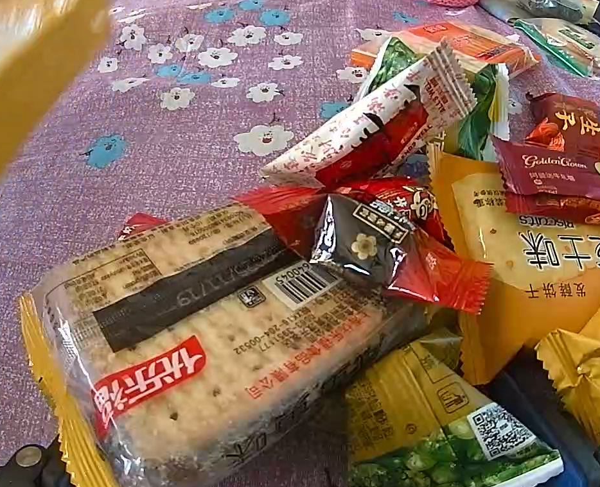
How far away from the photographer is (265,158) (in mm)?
174

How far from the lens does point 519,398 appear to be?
82 mm

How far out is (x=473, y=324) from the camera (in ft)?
0.330

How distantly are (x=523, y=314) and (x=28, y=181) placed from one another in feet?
0.769

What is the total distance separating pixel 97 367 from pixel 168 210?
100 mm

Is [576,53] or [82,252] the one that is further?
[576,53]

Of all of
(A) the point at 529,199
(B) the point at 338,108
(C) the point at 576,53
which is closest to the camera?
(A) the point at 529,199

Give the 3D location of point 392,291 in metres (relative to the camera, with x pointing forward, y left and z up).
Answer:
(0.085, -0.020, -0.011)

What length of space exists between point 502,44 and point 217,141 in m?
0.178

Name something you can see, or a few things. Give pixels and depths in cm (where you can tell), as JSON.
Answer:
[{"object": "purple flowered tablecloth", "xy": [187, 116], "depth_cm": 19.8}, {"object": "green pea packet", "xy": [432, 451], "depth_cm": 7.0}, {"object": "large clear cracker pack", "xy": [213, 342]}]

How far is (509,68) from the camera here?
0.593 ft

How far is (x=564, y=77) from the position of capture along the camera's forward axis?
22.0cm

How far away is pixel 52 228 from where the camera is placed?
0.157 metres

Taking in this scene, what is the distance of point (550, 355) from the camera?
0.081 meters

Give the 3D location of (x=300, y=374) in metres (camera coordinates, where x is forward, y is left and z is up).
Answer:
(0.075, 0.000, -0.026)

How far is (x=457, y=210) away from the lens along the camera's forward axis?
4.78 inches

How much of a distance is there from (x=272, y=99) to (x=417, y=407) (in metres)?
0.173
